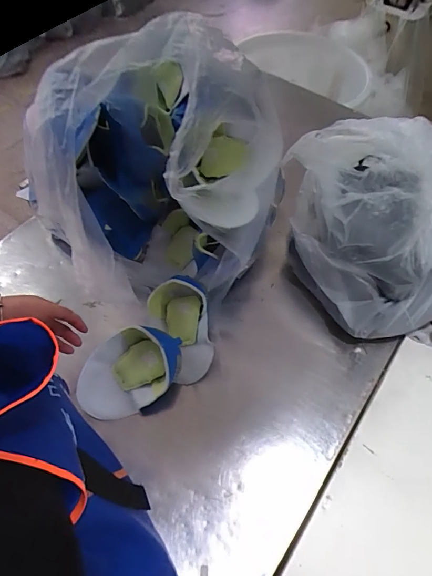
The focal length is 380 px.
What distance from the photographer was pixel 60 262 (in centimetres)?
83.1

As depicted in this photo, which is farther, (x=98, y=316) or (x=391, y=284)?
(x=98, y=316)

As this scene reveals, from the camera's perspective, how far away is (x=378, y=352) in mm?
716

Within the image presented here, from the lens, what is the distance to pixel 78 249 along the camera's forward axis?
56.6cm

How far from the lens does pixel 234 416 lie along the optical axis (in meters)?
0.664

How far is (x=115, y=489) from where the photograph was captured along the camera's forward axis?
17.26 inches

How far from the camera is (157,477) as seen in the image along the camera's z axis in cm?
60.1

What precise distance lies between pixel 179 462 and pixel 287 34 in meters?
1.616

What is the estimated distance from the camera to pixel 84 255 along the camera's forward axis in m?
0.568

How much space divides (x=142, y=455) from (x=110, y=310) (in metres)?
0.282

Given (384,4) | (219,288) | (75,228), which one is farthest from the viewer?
(384,4)

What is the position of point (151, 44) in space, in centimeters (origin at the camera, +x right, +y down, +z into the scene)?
(-10.8, -40.3, 63.4)

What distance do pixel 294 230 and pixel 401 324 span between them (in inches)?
10.09

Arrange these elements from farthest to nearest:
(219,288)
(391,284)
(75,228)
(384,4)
(384,4)
(219,288)
(391,284)
(75,228)

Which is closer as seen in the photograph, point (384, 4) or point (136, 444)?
point (136, 444)

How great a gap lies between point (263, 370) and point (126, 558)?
14.81 inches

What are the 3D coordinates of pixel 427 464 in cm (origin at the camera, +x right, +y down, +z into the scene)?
(34.4, 28.7, 62.1)

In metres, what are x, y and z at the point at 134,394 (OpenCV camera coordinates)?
(-0.141, 0.185, 0.663)

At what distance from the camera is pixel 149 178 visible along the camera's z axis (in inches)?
27.72

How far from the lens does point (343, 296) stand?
0.689 meters

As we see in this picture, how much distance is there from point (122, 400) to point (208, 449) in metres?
0.169

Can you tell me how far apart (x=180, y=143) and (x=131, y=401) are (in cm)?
43.3

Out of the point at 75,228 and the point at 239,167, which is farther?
the point at 239,167
